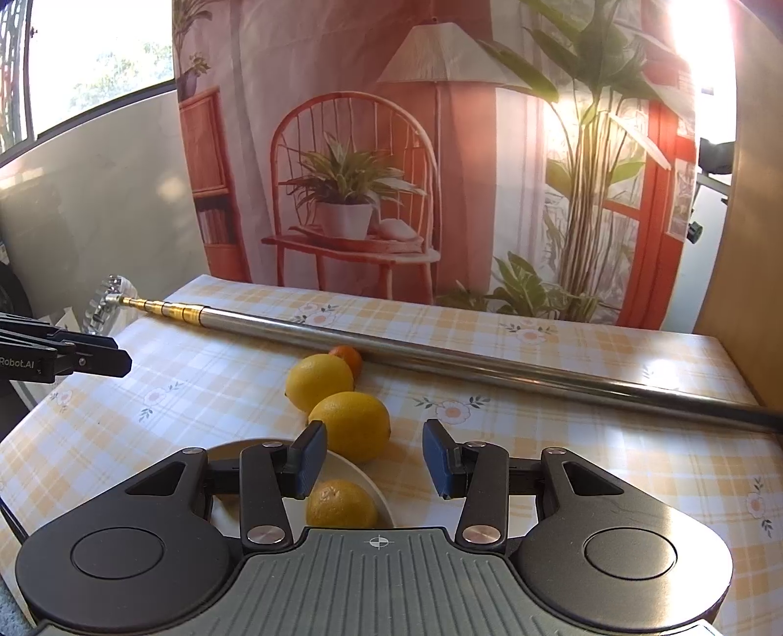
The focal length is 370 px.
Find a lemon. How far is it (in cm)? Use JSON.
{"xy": [355, 418], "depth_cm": 26.4}
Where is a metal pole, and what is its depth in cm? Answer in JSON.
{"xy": [507, 374], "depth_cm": 32.6}
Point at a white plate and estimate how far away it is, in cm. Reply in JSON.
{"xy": [335, 466], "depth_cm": 25.4}
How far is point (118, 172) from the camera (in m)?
0.957
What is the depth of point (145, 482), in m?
0.067
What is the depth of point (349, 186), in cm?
73.6
